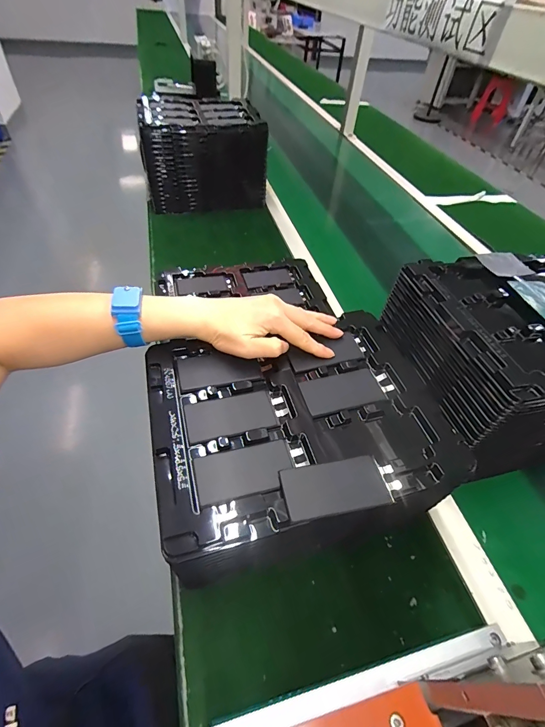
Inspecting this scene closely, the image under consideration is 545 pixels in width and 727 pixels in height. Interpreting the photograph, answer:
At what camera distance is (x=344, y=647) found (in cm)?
33.5

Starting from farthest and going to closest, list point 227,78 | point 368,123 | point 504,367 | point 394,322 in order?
point 368,123, point 227,78, point 394,322, point 504,367

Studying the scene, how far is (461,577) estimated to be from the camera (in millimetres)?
377

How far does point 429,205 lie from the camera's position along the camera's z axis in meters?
0.993

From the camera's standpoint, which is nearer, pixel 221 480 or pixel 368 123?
pixel 221 480

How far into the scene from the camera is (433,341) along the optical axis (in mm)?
405

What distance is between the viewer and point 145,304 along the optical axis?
14.20 inches

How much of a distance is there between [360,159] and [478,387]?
120.8 centimetres

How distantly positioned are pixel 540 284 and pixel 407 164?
117.9 centimetres

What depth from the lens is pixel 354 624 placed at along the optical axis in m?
0.348

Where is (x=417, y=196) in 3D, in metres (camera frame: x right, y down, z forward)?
(0.412, -0.475, 1.004)

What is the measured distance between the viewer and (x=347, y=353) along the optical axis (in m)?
0.401

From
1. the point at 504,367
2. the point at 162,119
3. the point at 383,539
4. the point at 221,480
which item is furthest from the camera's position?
the point at 162,119

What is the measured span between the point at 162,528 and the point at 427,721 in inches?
8.34

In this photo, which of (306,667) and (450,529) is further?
(450,529)

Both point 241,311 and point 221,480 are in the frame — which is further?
point 241,311

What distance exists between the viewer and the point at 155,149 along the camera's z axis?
29.21 inches

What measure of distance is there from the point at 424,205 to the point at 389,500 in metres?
0.970

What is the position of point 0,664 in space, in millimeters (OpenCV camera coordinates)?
(-159, 176, 206)

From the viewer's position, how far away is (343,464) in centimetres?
30.1

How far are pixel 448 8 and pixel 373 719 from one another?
22.91 inches

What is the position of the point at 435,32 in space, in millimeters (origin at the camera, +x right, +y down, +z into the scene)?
(162, -328, 349)

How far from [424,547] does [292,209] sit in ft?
3.697
